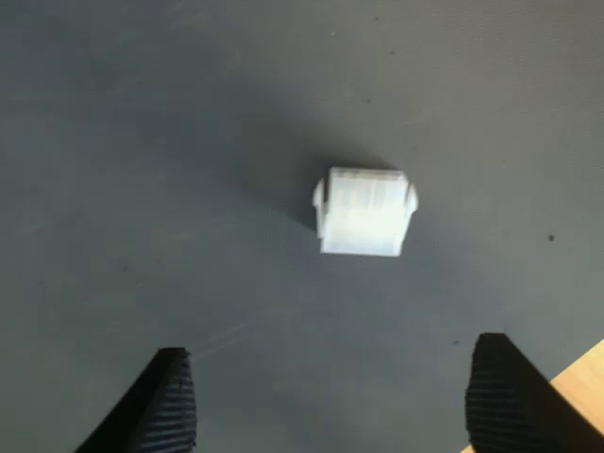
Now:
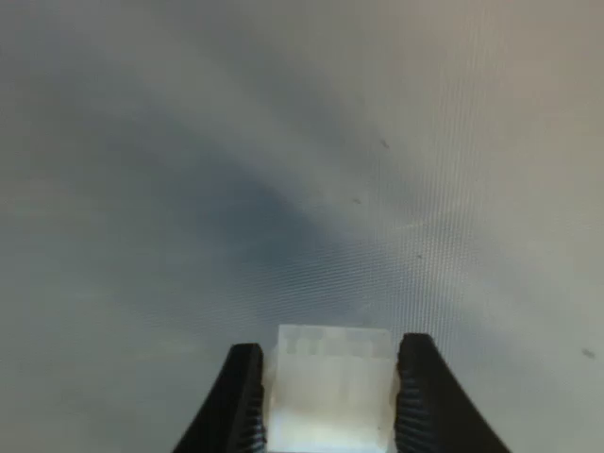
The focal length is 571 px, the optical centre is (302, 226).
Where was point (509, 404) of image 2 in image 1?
[483, 272]
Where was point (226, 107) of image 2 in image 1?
[285, 26]
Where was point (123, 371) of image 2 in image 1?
[193, 239]
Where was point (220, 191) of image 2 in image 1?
[276, 91]
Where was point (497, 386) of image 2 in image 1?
[475, 256]
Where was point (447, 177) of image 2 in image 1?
[440, 83]
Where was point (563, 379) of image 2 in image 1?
[524, 251]
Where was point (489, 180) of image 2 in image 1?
[469, 86]
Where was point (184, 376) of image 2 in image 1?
[239, 244]
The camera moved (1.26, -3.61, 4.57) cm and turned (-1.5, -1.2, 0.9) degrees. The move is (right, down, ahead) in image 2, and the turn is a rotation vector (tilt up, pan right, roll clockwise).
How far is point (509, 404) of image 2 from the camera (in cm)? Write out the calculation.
Same point in image 1: (483, 272)
Lens distortion: small
With the camera's turn undone = (483, 272) rotated by (1.5, 1.2, -0.9) degrees = (497, 254)
Parallax in y = 254 - 404 = -150 px
Pixels from centre = 254 - 226 = 28 px
Depth = (focal length · move down - pixels from centre · move ahead) / parallax = (571 · (-3.61) - 28 · 4.57) / (-150) = (-2061.31 - 127.96) / (-150) = -2189.27 / (-150) = 14.6 cm
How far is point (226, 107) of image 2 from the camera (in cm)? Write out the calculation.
Same point in image 1: (285, 26)
Lens distortion: small
With the camera's turn undone = (285, 26) rotated by (1.5, 1.2, -0.9) degrees = (294, 9)
Parallax in y = 9 - 107 = -98 px
Pixels from centre = 9 - 226 = -217 px
Depth = (focal length · move down - pixels from centre · move ahead) / parallax = (571 · (-3.61) - (-217) · 4.57) / (-98) = (-2061.31 - (-991.69)) / (-98) = -1069.62 / (-98) = 10.9 cm
